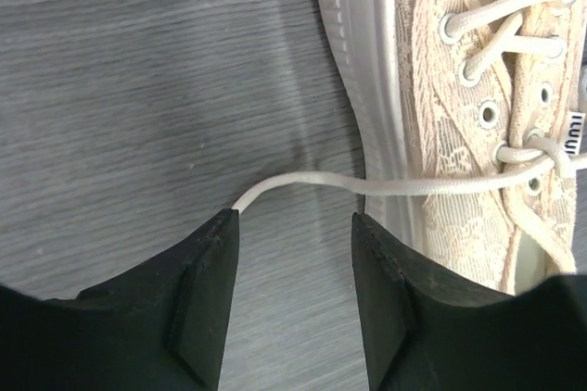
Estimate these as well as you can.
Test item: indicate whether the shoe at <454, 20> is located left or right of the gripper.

right

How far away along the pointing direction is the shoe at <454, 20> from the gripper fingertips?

2.8 cm

